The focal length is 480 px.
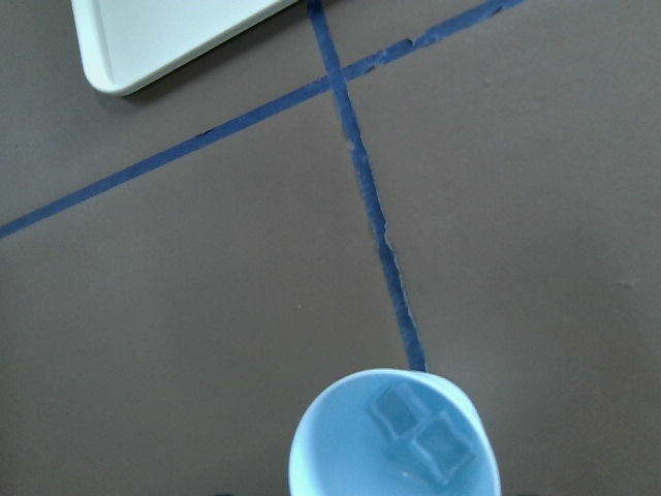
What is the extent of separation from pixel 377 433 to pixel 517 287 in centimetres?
10.2

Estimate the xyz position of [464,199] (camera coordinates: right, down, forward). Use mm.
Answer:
(72, -25, 258)

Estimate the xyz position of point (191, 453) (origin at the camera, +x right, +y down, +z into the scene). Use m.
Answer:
(-0.086, 0.127, 0.293)

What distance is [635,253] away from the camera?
0.747 feet

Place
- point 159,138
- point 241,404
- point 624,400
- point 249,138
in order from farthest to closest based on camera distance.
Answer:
point 159,138 > point 249,138 > point 241,404 > point 624,400

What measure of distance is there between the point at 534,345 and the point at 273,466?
15.9 centimetres

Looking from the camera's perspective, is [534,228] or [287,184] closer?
[534,228]

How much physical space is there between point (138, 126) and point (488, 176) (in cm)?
24.3

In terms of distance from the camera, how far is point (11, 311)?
361 mm

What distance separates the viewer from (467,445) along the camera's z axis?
229 mm

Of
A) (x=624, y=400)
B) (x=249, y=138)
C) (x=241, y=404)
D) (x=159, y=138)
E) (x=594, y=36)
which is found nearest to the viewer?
(x=624, y=400)

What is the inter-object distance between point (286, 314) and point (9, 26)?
1.185ft

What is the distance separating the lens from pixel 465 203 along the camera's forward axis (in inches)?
10.15

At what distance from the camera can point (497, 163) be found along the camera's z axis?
0.836ft

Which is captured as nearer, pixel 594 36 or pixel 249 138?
pixel 594 36

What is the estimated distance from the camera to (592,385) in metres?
0.226

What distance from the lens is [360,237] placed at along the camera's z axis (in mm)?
275

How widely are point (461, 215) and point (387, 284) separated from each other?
5.5 cm

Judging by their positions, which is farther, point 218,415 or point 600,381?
point 218,415

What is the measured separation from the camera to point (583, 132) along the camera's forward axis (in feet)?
0.797

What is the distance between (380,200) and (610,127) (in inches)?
4.80

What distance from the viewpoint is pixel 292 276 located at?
0.939 feet

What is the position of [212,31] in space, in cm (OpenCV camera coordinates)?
(-8.1, -14.6, 32.5)
